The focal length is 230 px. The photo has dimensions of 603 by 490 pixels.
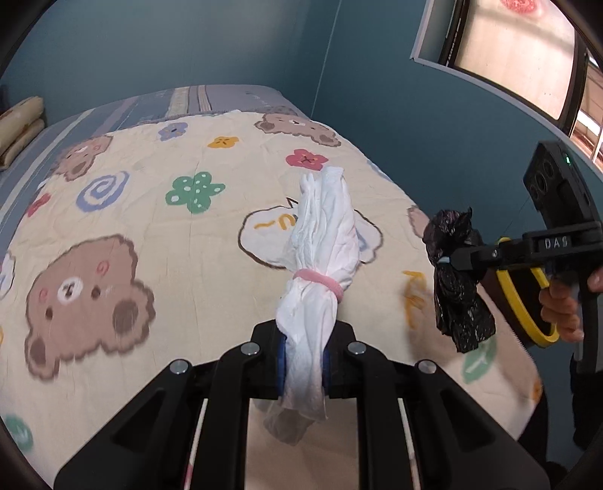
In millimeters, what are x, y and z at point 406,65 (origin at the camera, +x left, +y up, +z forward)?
(-449, 777, 702)

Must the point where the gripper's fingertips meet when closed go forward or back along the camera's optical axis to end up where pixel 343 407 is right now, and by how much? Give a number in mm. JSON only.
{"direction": "forward", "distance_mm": 40}

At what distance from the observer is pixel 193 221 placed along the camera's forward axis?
0.289 meters

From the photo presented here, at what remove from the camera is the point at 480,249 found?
15.1 cm

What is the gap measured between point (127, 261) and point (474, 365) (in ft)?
1.474

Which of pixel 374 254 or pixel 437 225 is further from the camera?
pixel 374 254

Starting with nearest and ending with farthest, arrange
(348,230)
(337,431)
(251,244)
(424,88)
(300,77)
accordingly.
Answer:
1. (348,230)
2. (337,431)
3. (251,244)
4. (424,88)
5. (300,77)

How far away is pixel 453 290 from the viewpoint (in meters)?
0.153

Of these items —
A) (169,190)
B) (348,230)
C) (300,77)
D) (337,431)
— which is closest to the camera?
(348,230)

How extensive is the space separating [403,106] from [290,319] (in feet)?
3.429

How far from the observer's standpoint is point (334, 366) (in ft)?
0.233

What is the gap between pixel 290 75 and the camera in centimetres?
126.9

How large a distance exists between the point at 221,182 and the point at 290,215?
0.131m

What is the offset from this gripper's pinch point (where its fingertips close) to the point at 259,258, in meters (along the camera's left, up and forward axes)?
(0.052, 0.018, 0.141)

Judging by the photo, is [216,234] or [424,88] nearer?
[216,234]

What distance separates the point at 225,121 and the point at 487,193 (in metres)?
0.798

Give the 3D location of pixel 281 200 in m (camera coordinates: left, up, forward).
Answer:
(0.033, 0.068, 0.351)

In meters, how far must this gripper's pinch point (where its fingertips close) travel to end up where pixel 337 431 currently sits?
0.135

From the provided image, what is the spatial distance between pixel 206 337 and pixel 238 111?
0.618 metres

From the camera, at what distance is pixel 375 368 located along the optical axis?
2.63 inches

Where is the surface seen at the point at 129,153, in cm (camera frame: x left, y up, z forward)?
(37.1, 19.5, 36.6)

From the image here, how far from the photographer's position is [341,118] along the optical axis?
48.92 inches

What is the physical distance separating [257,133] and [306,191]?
427mm

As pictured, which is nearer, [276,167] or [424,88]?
[276,167]

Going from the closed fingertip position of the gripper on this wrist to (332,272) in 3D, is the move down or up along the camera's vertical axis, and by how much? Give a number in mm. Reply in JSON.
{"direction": "up", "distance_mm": 23}

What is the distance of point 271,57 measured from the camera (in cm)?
112.8

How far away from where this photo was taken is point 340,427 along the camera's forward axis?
0.513ft
